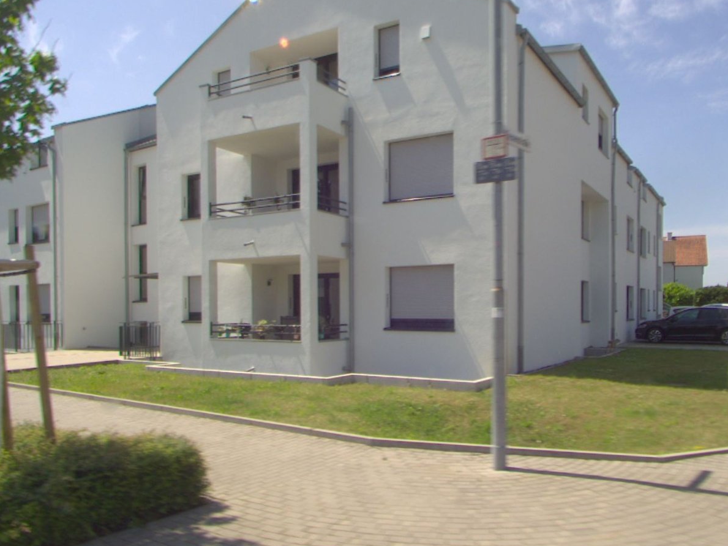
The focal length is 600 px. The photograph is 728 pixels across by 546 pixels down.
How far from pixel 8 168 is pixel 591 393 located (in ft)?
30.1

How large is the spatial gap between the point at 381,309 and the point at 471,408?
15.4 ft

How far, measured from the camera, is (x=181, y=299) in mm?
18169

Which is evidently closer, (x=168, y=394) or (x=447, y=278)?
(x=168, y=394)

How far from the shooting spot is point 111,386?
11.9 m

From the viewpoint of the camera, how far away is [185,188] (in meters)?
18.4

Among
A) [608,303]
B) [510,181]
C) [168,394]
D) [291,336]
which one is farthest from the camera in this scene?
[608,303]

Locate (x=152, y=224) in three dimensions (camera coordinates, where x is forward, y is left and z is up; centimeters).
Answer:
(2336, 785, 172)

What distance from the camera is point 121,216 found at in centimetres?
2390

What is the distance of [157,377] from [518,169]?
10.6m

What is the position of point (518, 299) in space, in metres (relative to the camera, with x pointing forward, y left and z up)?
(13.11, -3.45, -0.56)

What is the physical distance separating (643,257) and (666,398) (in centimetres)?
2003

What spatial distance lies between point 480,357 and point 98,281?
16.1m

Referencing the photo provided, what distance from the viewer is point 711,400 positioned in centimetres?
940

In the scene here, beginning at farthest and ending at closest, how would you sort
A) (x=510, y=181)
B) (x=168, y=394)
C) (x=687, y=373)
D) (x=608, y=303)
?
(x=608, y=303), (x=687, y=373), (x=168, y=394), (x=510, y=181)

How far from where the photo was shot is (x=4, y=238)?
25328mm

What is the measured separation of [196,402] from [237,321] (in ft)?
24.0

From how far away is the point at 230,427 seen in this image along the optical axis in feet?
25.5

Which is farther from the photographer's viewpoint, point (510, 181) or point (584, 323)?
point (584, 323)

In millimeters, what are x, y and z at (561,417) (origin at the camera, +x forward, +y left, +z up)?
(8989, -3071, -2156)

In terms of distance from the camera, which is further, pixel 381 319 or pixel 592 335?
pixel 592 335

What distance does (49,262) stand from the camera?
22955mm

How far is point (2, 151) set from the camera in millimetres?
5103
